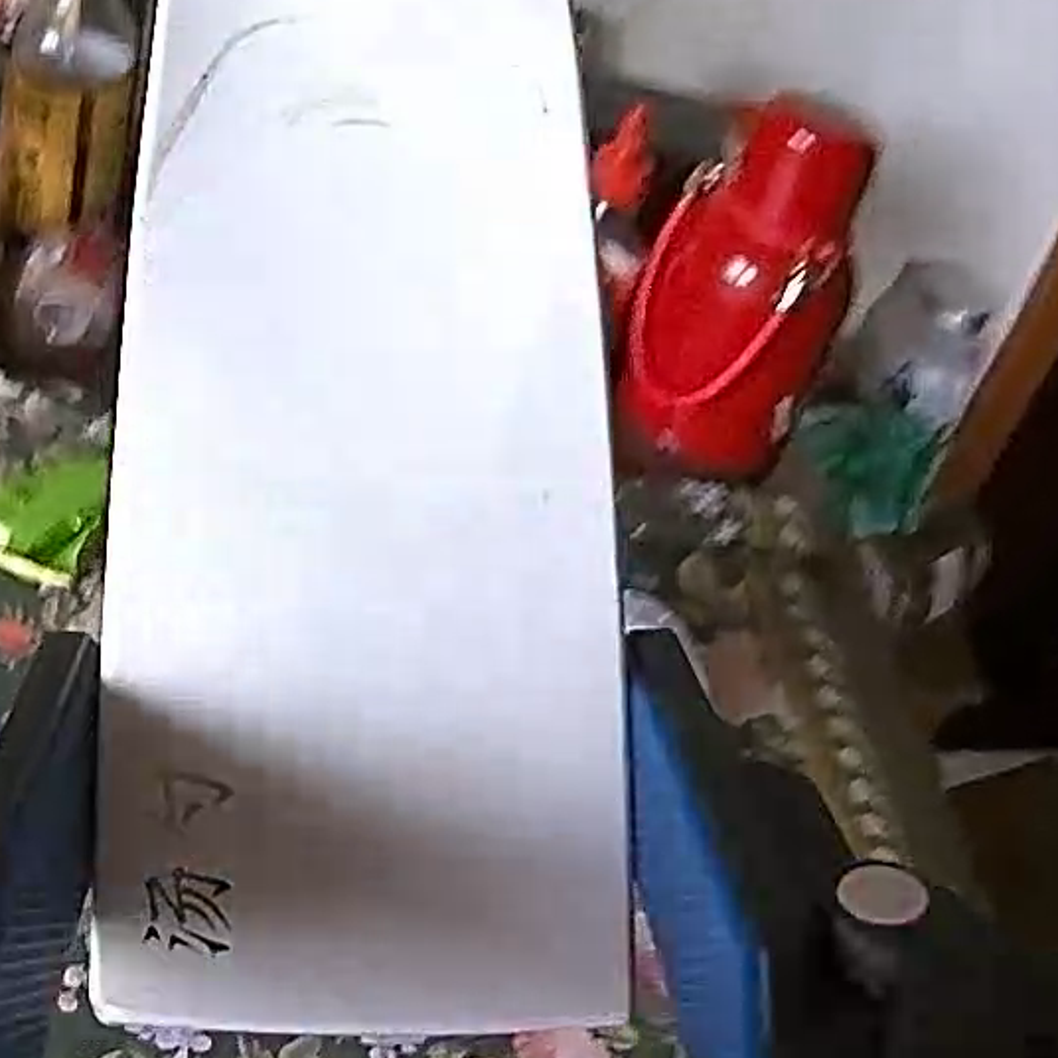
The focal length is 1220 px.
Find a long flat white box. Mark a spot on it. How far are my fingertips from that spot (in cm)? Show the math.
Where the fingertips would meet: at (359, 674), depth: about 13.1 cm
Long flat white box: at (364, 431), depth: about 11.5 cm
Forward = object depth - fingertip depth = 11.5 - 13.1 = -1.6 cm
Right of the fingertips: about 0.0 cm
Down from the fingertips: about -2.8 cm
Total distance = sqrt(forward^2 + right^2 + down^2) = sqrt((-1.6)^2 + 0.0^2 + (-2.8)^2) = 3.2 cm
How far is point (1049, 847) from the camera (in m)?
0.769
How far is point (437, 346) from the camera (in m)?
0.118
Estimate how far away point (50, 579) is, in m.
0.479
